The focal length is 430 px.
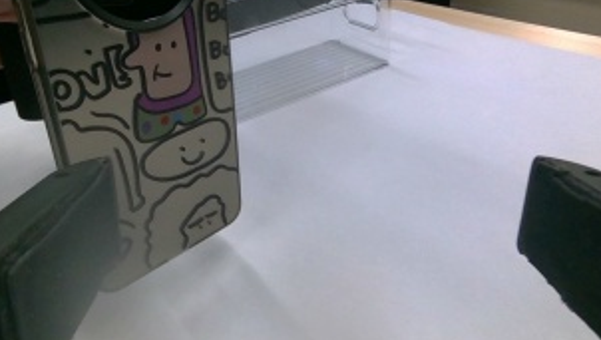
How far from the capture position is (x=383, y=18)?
37.9cm

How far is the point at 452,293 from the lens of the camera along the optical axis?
0.203 metres

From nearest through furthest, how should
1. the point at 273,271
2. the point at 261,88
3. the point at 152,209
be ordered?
the point at 152,209
the point at 273,271
the point at 261,88

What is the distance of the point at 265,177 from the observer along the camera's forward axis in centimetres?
28.7

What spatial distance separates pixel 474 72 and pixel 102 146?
330 mm

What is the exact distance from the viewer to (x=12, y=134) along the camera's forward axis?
0.382 m

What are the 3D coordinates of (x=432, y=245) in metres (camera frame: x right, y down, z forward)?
(0.067, 0.038, 0.227)

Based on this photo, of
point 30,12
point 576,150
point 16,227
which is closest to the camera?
point 16,227

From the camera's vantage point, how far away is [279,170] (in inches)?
11.57

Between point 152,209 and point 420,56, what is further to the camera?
point 420,56

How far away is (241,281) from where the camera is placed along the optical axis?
21.9 centimetres

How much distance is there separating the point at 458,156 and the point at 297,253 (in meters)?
0.130

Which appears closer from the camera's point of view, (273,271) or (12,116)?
(273,271)

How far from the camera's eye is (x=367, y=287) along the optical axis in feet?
0.688

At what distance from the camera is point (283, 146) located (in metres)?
0.316

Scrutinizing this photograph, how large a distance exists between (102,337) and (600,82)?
0.388m

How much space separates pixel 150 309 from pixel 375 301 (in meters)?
0.107

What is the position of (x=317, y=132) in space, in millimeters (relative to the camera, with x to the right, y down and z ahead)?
(12, -29, 329)

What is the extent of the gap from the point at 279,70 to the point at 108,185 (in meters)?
0.277

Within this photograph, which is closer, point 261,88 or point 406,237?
point 406,237

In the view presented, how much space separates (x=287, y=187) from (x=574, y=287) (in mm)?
203

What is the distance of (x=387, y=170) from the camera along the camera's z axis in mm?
282

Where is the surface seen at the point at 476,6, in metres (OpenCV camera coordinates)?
(0.652, -0.607, 1.598)
